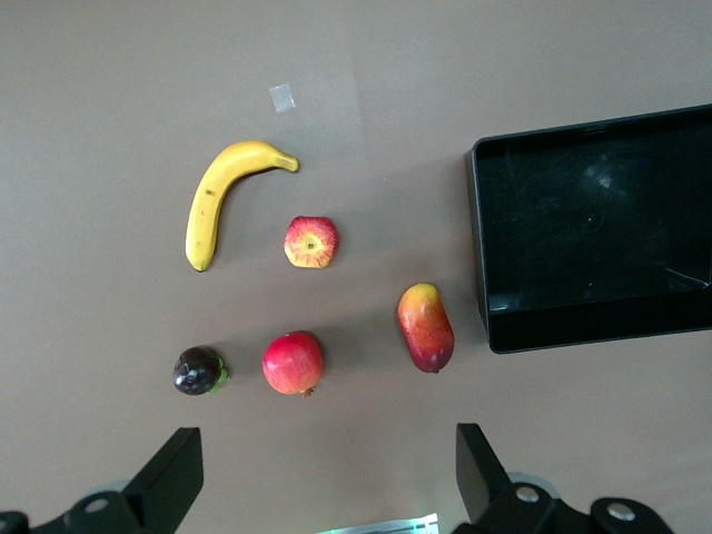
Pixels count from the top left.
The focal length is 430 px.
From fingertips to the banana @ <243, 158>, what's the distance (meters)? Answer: ~0.421 meters
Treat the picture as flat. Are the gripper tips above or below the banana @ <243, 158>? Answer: below
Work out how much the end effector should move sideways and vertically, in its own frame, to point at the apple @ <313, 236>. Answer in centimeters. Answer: left 4.5 centimeters, up 7.3 centimeters
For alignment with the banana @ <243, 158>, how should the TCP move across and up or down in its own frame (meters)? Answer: left 0.129 meters, up 0.166 meters
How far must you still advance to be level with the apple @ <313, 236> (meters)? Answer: ~0.354 meters
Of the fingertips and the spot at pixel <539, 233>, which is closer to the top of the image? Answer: the spot at pixel <539, 233>
